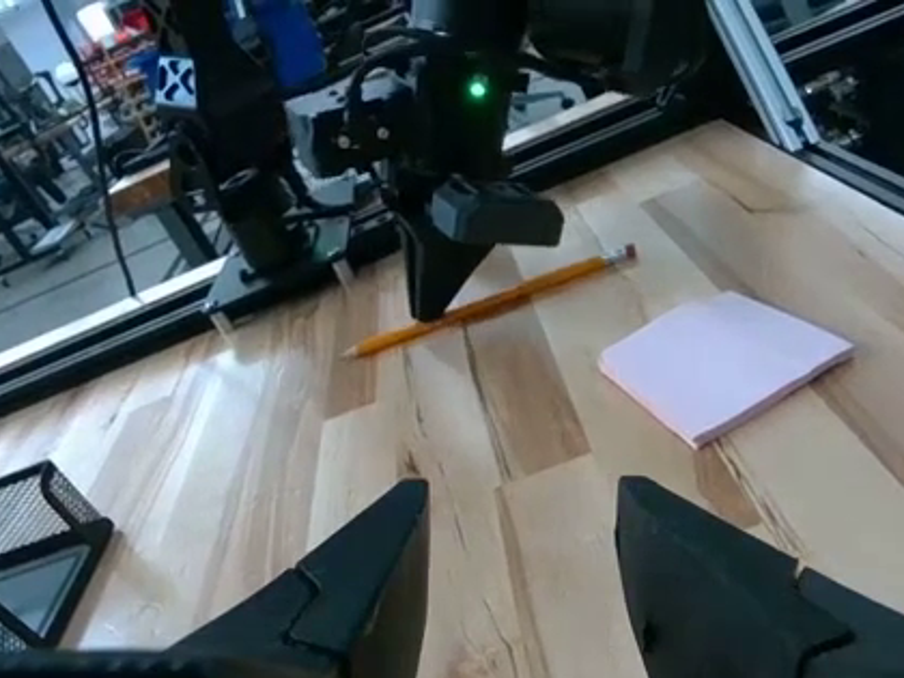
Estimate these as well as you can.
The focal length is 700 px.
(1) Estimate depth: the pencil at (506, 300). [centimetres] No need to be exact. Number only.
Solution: 43
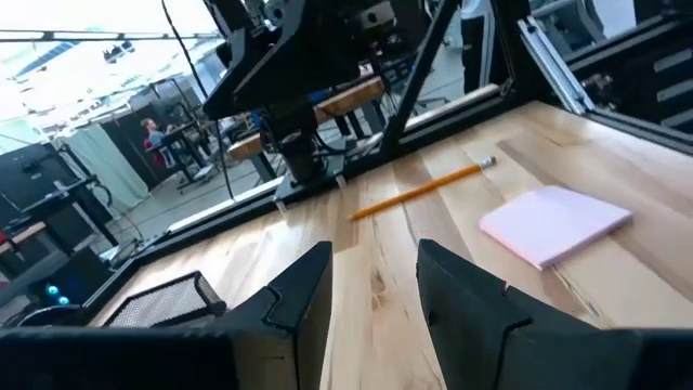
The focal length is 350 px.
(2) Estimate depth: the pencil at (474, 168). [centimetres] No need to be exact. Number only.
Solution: 40
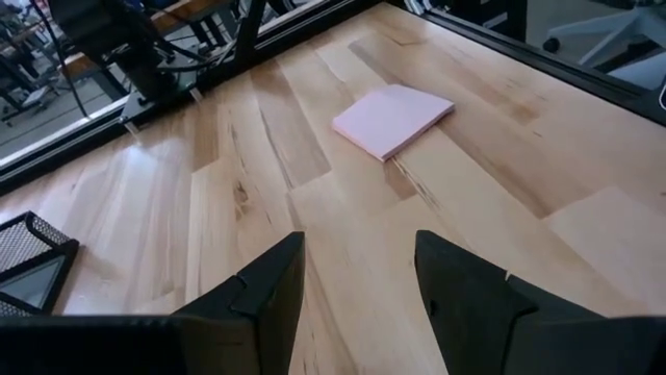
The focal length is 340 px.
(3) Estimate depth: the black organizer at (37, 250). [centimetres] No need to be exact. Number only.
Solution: 32
